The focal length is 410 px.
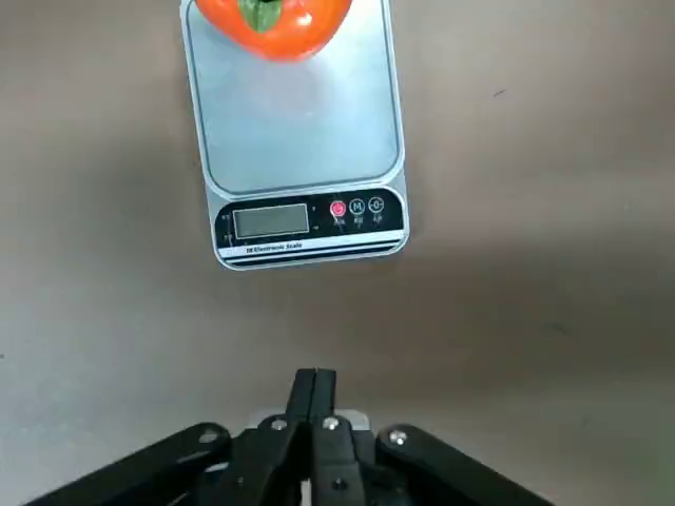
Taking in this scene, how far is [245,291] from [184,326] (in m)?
0.056

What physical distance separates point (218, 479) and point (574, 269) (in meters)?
0.350

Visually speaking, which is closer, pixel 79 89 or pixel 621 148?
pixel 79 89

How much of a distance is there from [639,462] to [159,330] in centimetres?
43.6

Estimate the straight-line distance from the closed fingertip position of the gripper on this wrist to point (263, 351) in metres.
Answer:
0.186

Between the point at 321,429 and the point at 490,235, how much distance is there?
0.894 ft

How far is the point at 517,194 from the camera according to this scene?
0.338 m

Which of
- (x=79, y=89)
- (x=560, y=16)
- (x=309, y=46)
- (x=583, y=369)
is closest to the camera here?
(x=309, y=46)

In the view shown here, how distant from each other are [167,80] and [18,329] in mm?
226

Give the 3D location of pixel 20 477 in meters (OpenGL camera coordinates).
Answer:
(-0.255, -0.175, -0.326)

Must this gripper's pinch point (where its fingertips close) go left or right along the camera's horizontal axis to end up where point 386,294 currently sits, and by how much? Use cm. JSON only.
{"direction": "right", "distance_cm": 4.7}

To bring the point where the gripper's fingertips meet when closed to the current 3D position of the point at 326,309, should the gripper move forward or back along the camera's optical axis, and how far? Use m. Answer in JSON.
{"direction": "forward", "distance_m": 0.178}

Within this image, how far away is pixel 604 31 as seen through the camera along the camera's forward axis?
332mm

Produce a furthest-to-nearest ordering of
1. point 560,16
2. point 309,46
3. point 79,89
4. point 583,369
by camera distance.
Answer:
point 583,369 → point 560,16 → point 79,89 → point 309,46

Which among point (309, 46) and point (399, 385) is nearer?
point (309, 46)

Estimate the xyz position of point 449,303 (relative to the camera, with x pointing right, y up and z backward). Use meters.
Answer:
(0.092, -0.037, -0.341)

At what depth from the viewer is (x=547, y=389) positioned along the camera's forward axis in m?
0.354

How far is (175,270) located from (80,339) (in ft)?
0.306

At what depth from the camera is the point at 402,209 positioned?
0.312 meters

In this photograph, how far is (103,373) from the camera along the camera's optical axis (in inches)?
12.77

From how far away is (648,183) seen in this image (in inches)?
13.61

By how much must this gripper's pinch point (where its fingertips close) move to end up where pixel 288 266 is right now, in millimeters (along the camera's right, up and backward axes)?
(-32, 45, -172)

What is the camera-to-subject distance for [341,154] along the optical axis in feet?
0.952

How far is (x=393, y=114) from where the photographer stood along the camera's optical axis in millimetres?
290

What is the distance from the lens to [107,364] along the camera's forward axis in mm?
324

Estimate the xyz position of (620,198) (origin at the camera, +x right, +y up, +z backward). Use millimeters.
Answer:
(240, 51, -345)

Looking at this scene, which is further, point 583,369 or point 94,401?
point 583,369
